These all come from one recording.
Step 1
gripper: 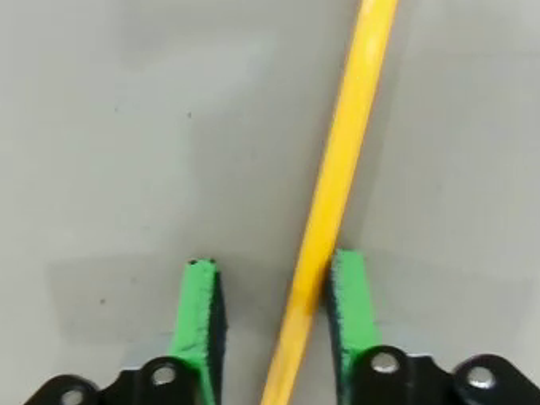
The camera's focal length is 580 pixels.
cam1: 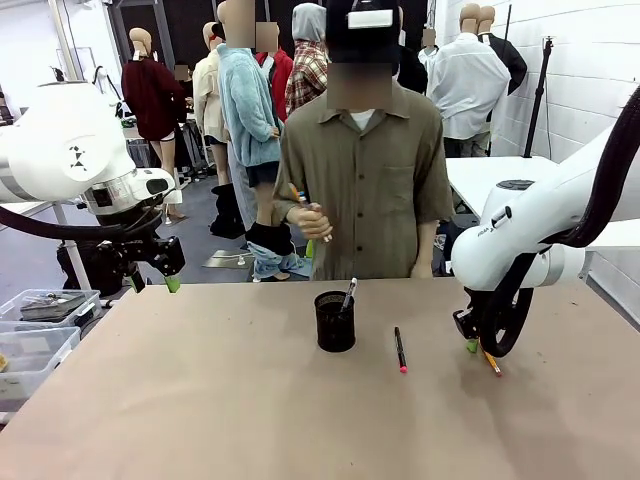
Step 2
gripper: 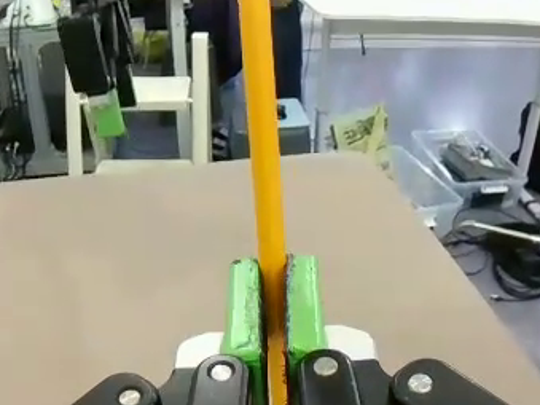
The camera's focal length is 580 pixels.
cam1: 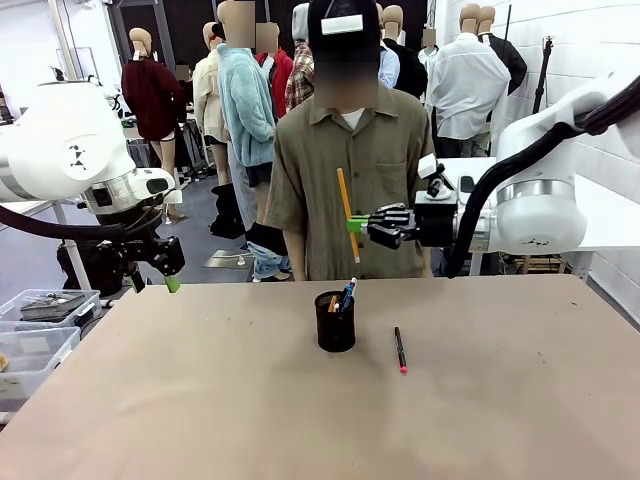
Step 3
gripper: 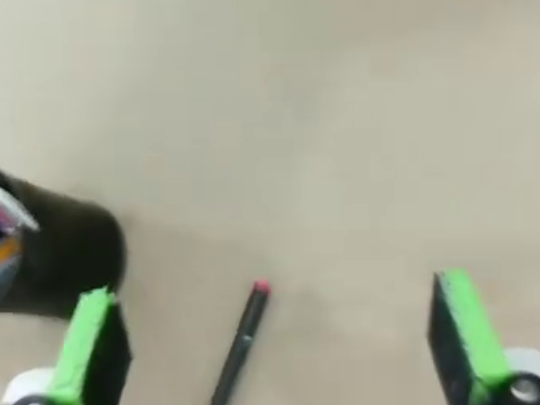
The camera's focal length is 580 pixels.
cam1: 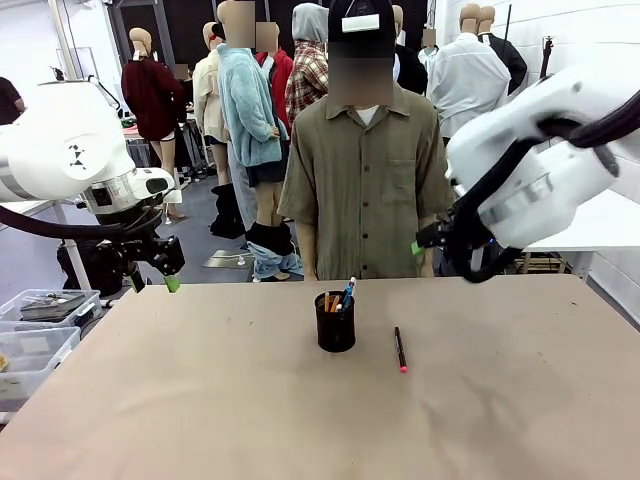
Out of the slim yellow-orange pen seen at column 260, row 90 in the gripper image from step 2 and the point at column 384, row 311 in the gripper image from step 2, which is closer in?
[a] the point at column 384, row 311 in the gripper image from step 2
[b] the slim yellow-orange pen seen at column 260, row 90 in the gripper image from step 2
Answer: b
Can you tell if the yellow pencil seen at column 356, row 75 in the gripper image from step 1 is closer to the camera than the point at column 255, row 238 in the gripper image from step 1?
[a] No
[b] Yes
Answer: b
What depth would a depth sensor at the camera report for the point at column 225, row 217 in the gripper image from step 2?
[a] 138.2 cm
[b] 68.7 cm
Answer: b
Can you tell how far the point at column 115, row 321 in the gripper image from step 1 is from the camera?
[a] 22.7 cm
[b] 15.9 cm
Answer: b
